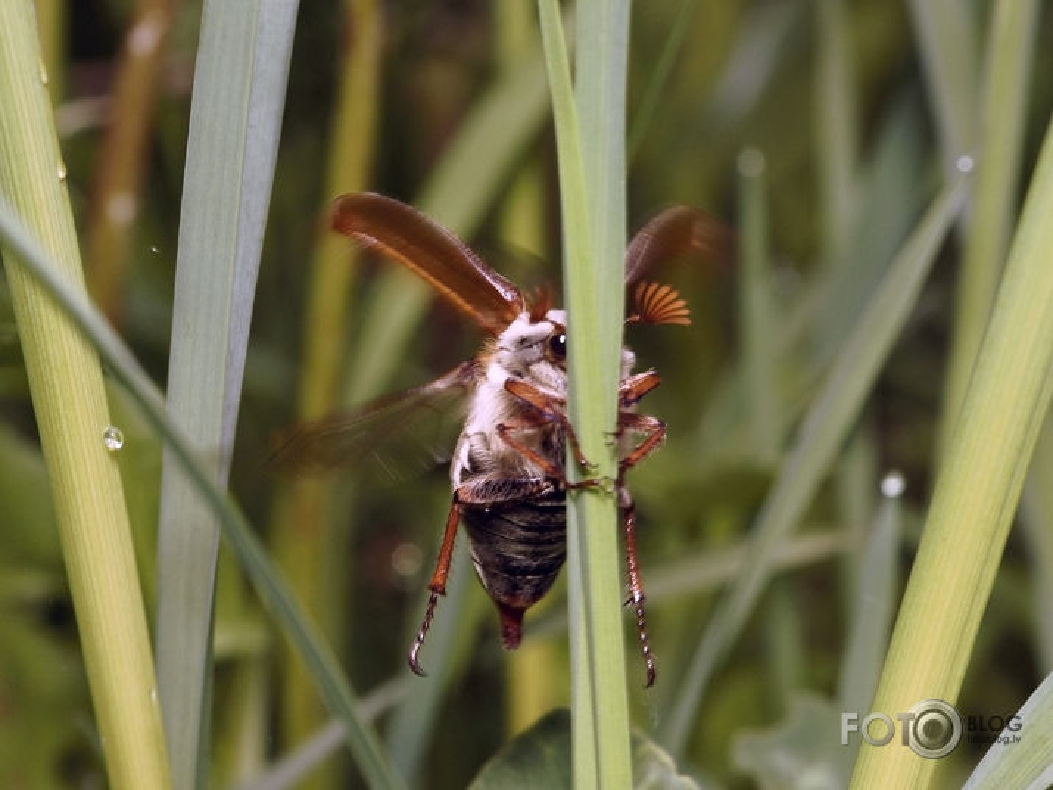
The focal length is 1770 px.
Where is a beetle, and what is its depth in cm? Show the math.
Location: (507, 406)
Edge pixels: (507, 282), (507, 644)
Size in pixels = 644 - 282 = 362 px
Physical size: about 2.6 cm
Distance from the camera = focal length * physical size / size in pixels = 1770 * 2.6 / 362 = 12.7 cm
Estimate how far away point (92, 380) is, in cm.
10.4
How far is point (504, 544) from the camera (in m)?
0.128
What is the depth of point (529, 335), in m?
0.128
